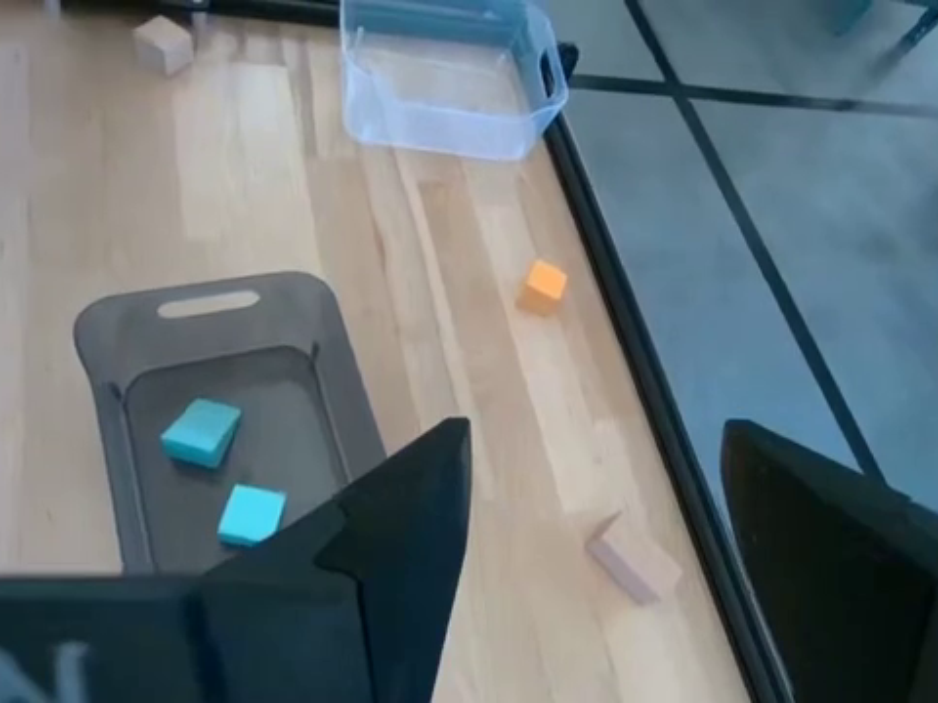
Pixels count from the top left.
Operator: Keeping the orange block at 540,295 where it is, which way must the small teal block at 198,438 be moved to reach it, right or left?
Robot: right
Operator: Is the small teal block at 198,438 found to the left or right of the tan wood-coloured block at 639,565 in this wrist-cam image?
Robot: left
Operator: If the small teal block at 198,438 is your reference, is the orange block at 540,295 up or down in this image?
Robot: up
Operator: Is the measured width of the tan wood-coloured block at 639,565 below 1.8 centimetres? Yes or no?
Robot: No.
Operator: In the displayed image, does the tan wood-coloured block at 639,565 lie down or up relative to the orange block at 540,295?
Robot: down
Operator: Quick check: is the small teal block at 198,438 too wide for fingers that open to 2 centimetres? Yes or no?
Robot: Yes.
